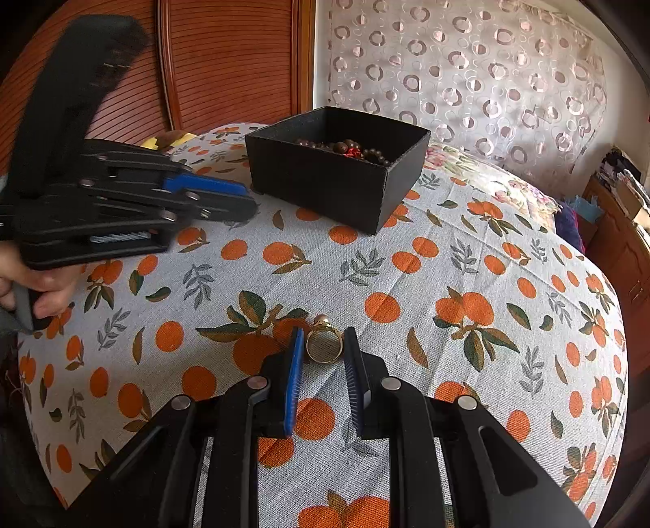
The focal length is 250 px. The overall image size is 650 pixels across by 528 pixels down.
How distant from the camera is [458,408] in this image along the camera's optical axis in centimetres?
6.2

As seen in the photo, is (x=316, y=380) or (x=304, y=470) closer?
(x=304, y=470)

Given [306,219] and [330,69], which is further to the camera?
[330,69]

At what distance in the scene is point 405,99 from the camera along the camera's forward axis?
1.56m

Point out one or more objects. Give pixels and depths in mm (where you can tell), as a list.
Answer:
- gold ring [325, 360]
- table [406, 260]: 168 mm
- box [325, 187]: 173 mm

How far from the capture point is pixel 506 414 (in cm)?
9.6

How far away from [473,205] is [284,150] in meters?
0.19

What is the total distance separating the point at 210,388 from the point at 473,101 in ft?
6.90

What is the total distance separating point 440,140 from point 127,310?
2.15m

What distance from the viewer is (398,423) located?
60 mm

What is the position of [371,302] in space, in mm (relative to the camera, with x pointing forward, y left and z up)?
(146, -28, -17)

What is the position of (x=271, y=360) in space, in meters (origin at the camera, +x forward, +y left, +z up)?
(0.093, 0.020, -0.034)

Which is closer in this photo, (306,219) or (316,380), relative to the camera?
(316,380)

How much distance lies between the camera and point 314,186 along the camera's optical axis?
0.18 m

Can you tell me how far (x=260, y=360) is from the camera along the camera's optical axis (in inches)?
4.80

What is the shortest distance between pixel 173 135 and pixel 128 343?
59.1cm

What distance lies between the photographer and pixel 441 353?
12.4 cm

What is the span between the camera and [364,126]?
23.8 cm
